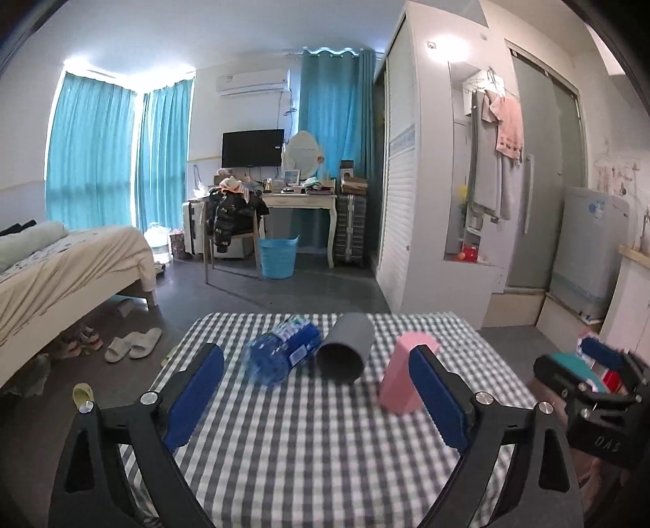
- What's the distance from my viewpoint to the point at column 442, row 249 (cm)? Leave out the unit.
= 119.6
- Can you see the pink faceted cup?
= Yes.
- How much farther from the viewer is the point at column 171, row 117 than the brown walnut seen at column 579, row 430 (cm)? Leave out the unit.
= Brown walnut not found.
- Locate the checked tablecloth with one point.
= column 308, row 438
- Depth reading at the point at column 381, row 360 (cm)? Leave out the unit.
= 38.3
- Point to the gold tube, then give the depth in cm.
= Not in this picture.
